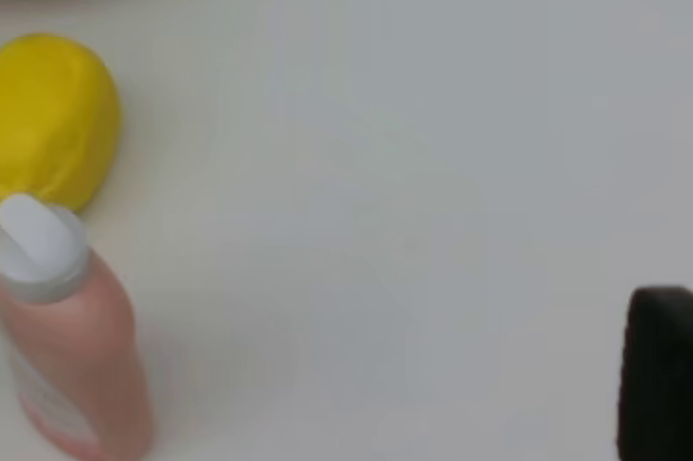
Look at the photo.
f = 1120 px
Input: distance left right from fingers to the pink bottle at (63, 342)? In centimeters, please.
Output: 3.7 centimeters left.
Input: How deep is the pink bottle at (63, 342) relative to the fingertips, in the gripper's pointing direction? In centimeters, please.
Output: 17.7 centimeters.
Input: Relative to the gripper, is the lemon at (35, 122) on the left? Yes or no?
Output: Yes.
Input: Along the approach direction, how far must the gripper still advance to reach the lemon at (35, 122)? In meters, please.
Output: 0.297 meters.
